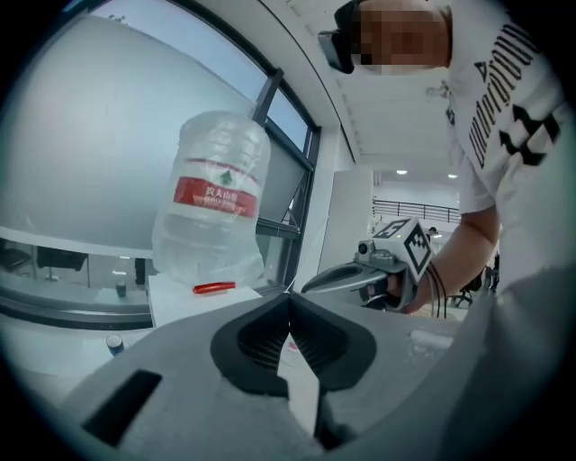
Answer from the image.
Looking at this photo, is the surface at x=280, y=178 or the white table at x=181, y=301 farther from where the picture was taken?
surface at x=280, y=178
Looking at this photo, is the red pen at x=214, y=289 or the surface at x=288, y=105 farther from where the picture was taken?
surface at x=288, y=105
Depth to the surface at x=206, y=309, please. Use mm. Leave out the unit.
253
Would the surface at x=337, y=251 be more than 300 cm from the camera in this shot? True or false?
false
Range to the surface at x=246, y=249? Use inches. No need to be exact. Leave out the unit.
13
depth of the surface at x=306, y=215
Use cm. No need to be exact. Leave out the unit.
158
